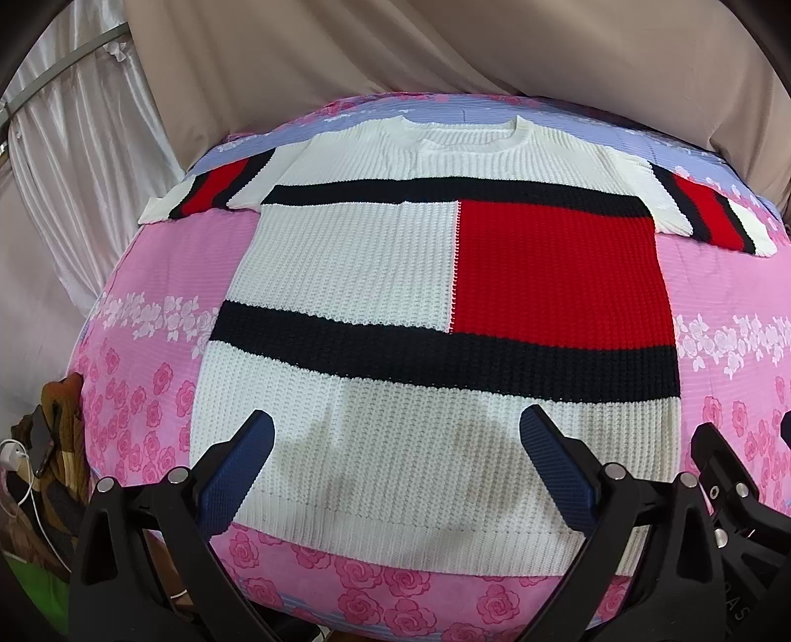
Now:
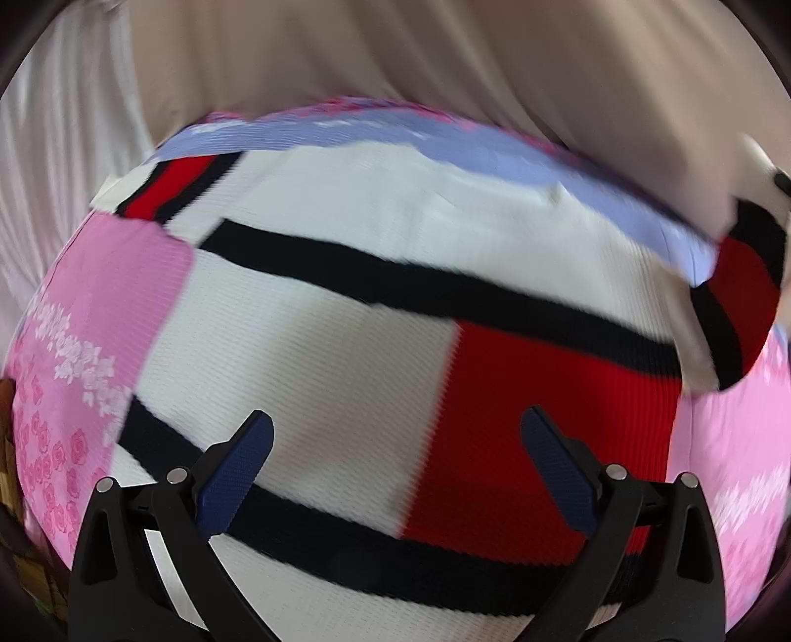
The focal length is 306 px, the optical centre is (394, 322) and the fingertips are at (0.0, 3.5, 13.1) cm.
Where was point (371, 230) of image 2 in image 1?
[385, 167]
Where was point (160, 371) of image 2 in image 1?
[249, 278]
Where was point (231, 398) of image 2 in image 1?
[315, 271]
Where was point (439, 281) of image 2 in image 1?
[440, 183]
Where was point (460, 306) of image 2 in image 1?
[458, 191]
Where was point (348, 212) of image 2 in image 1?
[366, 162]
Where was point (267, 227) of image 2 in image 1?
[311, 182]
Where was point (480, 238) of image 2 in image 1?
[464, 157]
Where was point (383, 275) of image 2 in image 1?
[400, 187]
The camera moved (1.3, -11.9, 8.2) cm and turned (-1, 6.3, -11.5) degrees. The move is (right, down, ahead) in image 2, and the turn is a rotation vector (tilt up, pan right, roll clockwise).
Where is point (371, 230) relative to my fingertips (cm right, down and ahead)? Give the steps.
In image 1: (385, 167)
Lens distortion: too large to triangulate
Estimated depth ~ 25.8 cm
Right of the camera ~ -2.0 cm
Down from the camera ~ -8.1 cm
Offset = (right, down, depth) - fingertips = (-2.0, -8.1, 25.8) - (0.0, 3.5, 13.1) = (-2.0, -11.6, 12.7) cm
If I closed now, would that point be between the fingertips? no
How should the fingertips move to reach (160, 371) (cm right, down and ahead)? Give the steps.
In image 1: (249, 278)
Lens distortion: too large to triangulate
Estimated depth ~ 18.4 cm
Right of the camera ~ -18.1 cm
Down from the camera ~ 3.8 cm
Offset = (right, down, depth) - fingertips = (-18.1, 3.8, 18.4) - (0.0, 3.5, 13.1) = (-18.1, 0.3, 5.3) cm
If I closed now, would that point be between the fingertips? no
